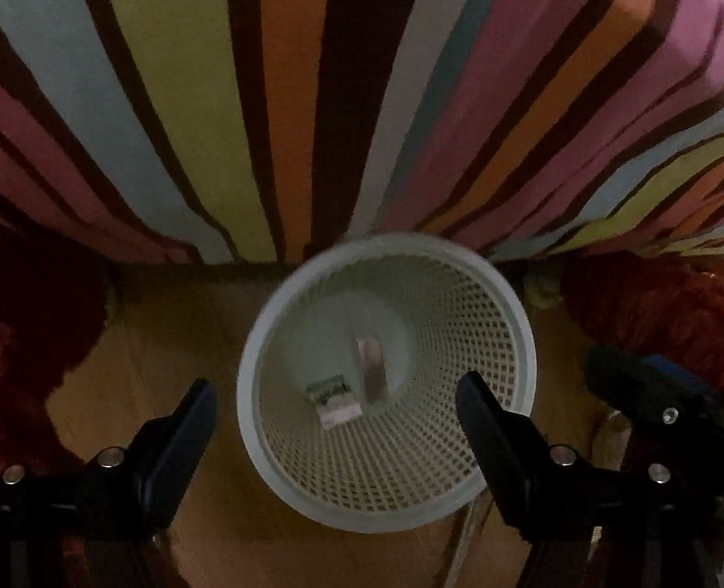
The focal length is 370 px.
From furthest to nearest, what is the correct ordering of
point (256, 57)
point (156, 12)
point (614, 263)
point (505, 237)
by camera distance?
point (614, 263), point (505, 237), point (256, 57), point (156, 12)

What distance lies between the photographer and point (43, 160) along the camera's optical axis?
104mm

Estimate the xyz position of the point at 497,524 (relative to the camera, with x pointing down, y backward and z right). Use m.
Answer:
(0.422, -0.559, 0.256)

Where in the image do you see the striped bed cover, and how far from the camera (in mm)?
(276, 79), 98 mm

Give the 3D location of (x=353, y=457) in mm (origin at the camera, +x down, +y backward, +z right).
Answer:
(177, -378, -7)

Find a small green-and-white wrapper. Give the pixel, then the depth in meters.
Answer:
[335,401], 0.441 meters

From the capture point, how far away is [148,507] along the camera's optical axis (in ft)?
0.196

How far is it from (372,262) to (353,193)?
0.467 feet

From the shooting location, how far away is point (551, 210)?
21.8cm

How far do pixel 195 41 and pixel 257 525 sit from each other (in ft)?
1.958

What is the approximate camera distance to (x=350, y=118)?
0.122 metres

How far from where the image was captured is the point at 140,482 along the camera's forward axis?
0.205 feet

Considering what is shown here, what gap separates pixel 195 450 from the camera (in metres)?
0.090

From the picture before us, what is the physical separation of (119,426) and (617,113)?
620 mm

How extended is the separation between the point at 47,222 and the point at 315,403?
36.6 centimetres

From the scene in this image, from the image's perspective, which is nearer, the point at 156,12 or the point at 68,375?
the point at 156,12

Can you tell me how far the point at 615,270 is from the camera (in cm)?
35.1

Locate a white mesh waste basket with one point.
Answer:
(457, 472)

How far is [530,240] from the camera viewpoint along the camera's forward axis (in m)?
0.286

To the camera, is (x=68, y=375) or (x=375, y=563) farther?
(x=375, y=563)
